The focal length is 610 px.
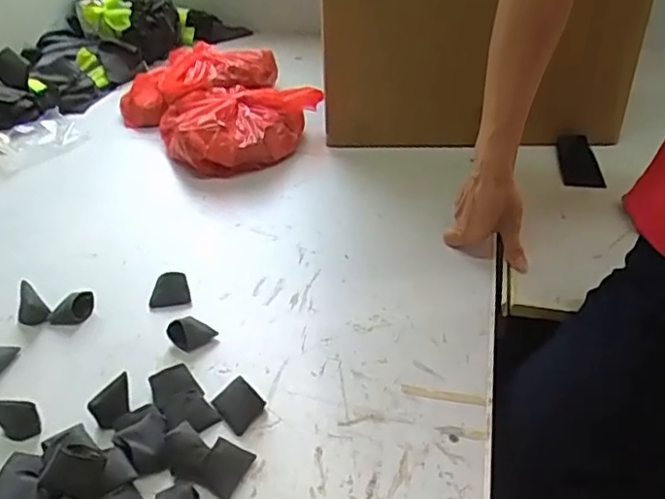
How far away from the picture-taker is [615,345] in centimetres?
51.3

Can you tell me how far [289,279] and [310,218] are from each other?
119 mm

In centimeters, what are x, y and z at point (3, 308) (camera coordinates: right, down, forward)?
(-36.0, 6.4, 66.9)

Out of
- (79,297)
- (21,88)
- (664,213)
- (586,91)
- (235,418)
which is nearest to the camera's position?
(664,213)

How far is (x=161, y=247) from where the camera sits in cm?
74.6

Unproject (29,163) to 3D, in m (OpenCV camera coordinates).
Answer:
(-0.451, -0.128, 0.911)

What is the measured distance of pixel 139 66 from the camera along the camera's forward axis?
122.3 centimetres

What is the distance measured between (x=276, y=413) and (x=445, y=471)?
155mm

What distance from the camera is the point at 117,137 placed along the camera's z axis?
1.004m

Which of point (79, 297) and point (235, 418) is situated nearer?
point (235, 418)

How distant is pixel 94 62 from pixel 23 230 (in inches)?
18.81

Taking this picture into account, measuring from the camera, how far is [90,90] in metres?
1.118

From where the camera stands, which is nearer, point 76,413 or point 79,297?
point 76,413

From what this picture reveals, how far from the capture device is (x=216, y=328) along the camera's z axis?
63.7 cm

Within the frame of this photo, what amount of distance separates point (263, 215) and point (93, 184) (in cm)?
27.0

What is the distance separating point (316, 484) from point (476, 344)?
221mm

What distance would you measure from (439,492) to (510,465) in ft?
0.301

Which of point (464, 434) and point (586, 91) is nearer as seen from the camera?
point (464, 434)

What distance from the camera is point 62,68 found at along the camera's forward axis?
109.6 centimetres

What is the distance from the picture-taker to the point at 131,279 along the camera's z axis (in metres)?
0.706

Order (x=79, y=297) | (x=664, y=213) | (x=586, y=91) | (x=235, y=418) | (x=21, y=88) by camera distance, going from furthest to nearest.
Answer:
(x=21, y=88) > (x=586, y=91) > (x=79, y=297) > (x=235, y=418) > (x=664, y=213)

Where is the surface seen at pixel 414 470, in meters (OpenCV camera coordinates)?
(0.066, 0.179, 0.496)

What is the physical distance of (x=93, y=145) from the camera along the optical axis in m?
0.976
